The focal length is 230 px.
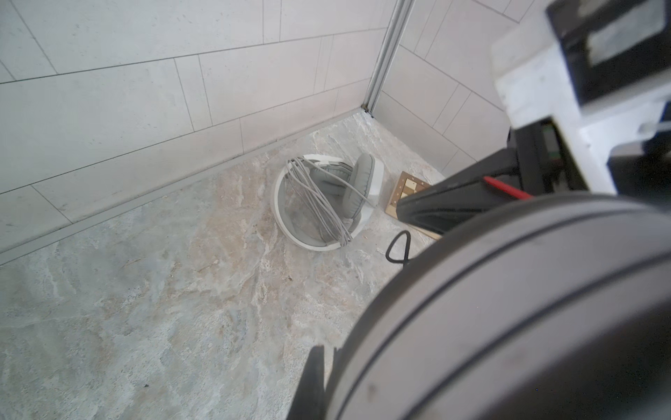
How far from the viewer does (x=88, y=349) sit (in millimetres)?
308

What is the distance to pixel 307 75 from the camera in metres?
0.554

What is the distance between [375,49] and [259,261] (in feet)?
2.055

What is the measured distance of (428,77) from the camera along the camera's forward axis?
0.642 meters

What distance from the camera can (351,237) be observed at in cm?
42.5

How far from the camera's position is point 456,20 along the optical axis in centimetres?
54.6

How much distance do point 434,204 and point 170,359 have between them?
1.234 feet

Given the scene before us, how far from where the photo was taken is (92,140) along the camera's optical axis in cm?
35.2

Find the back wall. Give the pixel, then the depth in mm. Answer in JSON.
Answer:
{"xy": [280, 84], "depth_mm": 519}

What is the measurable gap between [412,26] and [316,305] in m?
0.693

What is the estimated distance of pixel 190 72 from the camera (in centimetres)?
38.3

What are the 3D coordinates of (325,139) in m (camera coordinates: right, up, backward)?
(0.001, 0.210, -0.635)

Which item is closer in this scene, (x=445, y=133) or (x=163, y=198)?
(x=163, y=198)

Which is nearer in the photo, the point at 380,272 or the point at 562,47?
the point at 562,47

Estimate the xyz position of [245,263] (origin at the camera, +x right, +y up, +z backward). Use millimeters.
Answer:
(-139, -66, -411)

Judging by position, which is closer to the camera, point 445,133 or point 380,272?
point 380,272

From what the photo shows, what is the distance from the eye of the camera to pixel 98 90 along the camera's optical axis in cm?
32.1

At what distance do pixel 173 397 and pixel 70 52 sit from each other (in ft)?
1.366
